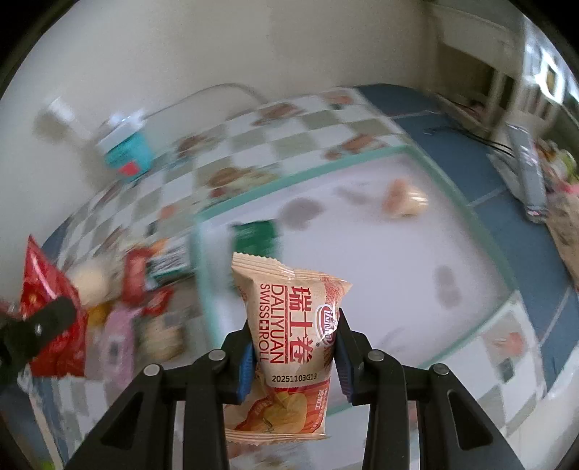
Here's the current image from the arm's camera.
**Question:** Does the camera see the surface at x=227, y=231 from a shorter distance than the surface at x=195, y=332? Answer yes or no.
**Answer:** no

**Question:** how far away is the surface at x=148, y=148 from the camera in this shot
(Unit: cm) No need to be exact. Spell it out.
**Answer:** thirty-six centimetres

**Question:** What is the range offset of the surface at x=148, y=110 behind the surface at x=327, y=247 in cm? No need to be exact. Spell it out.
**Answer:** eight centimetres

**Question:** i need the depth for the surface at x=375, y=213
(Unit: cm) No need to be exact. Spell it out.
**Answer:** twenty-three centimetres

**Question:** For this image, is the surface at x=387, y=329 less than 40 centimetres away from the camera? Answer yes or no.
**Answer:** yes

